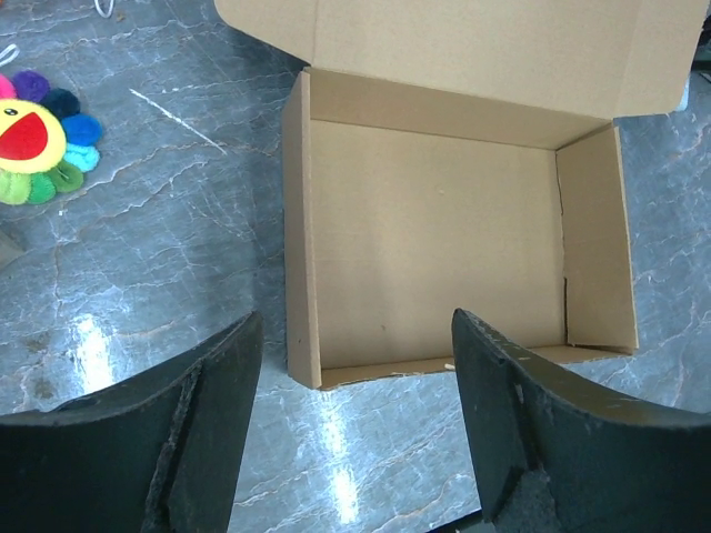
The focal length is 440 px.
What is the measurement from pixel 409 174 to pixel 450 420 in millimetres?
192

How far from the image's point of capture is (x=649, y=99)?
34.1 centimetres

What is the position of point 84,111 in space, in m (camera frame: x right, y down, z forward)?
(-0.166, -0.094, 0.258)

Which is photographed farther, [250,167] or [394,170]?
[394,170]

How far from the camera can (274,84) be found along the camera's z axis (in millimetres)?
304

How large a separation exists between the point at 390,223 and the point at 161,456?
0.872 feet

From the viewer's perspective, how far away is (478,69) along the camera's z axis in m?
0.285

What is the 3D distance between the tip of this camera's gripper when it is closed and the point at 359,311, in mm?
162

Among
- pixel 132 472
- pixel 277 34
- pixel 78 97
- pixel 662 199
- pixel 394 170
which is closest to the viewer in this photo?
pixel 132 472

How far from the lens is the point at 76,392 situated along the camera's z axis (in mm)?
245

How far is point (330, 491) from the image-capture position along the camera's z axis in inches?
11.60

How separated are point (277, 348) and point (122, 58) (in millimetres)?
207

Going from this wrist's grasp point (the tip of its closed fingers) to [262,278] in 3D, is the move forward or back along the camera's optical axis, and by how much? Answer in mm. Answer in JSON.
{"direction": "forward", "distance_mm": 141}

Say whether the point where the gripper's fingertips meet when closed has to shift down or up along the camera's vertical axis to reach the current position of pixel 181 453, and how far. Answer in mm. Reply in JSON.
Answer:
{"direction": "down", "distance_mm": 17}

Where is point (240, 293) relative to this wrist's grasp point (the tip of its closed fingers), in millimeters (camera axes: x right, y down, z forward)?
(-78, -2, 135)

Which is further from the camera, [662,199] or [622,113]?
[662,199]

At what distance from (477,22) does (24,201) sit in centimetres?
28.7

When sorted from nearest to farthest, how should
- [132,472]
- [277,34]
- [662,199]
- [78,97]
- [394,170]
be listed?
[132,472], [277,34], [78,97], [394,170], [662,199]

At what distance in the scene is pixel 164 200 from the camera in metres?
0.271

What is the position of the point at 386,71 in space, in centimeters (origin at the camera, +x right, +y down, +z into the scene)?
(1.5, -11.9, 26.3)

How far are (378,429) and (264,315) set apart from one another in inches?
4.55

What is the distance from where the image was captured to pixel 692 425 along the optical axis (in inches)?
1.64

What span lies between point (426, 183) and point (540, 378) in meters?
0.269

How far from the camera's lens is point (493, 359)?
102mm

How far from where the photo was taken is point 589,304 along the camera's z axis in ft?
1.195

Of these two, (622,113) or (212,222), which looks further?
(622,113)

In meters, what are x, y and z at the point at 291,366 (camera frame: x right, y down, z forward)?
(-0.045, 0.064, 0.279)
